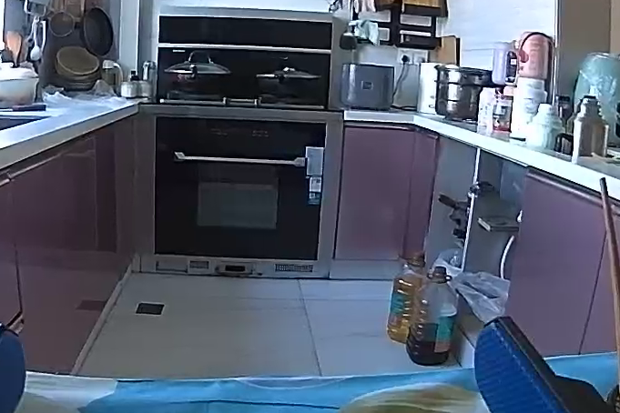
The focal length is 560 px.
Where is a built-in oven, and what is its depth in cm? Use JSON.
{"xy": [245, 185], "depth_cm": 250.5}
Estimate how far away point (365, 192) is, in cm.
250.6
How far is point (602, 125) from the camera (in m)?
1.315
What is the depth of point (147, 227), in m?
2.525
